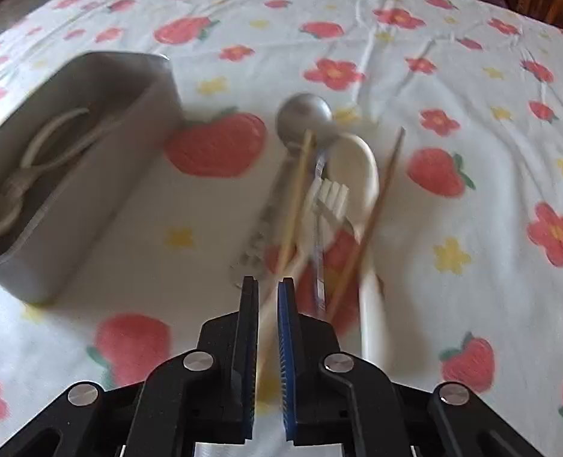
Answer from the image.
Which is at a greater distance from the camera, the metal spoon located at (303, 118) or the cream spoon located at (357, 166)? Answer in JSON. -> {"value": "metal spoon"}
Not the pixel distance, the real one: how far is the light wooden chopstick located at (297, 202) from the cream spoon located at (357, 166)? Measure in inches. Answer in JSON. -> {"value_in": 1.8}
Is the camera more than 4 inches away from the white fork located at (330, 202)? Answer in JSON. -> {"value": true}
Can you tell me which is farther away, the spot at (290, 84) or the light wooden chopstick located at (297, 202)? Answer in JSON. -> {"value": "spot at (290, 84)"}
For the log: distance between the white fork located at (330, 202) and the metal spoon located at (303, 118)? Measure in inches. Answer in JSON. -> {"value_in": 3.3}
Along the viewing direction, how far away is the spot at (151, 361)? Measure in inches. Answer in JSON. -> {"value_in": 7.3}
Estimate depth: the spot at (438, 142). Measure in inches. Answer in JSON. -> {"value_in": 10.8}
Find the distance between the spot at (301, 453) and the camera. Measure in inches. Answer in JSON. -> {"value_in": 6.2}
